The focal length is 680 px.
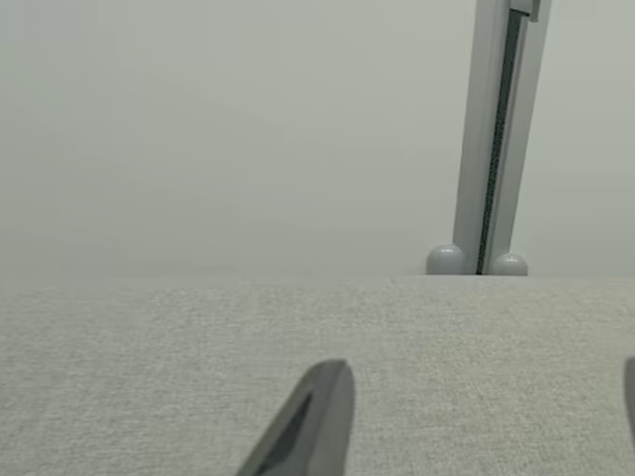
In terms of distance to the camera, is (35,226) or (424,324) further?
(35,226)

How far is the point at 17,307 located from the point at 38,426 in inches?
4.15

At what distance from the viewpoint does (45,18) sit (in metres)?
0.650

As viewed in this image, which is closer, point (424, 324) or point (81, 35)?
point (424, 324)

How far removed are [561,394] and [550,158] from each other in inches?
17.54

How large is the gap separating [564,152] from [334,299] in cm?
39.9

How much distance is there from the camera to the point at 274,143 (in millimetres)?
687

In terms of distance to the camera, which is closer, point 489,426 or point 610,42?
point 489,426

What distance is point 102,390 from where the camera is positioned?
0.954ft

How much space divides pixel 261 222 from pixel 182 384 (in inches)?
17.18

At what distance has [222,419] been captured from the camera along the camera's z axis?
0.876ft

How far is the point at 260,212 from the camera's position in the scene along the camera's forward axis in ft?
2.352

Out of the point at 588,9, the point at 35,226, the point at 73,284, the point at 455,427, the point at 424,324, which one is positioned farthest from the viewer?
the point at 35,226

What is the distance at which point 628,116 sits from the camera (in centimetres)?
64.7

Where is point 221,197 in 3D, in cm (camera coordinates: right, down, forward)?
(-8.5, -3.6, 71.2)

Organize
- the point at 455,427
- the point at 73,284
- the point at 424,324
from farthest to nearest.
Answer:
the point at 73,284 → the point at 424,324 → the point at 455,427

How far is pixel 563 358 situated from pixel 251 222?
0.461m

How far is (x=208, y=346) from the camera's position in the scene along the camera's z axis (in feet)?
1.051

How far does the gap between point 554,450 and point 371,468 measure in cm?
6.9

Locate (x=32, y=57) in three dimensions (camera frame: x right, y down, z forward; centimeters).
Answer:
(-22.4, -14.4, 66.4)

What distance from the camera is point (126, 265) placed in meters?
0.745

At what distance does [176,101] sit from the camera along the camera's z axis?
2.212 feet

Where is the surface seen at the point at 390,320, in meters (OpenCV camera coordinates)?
(0.036, 0.040, 0.342)
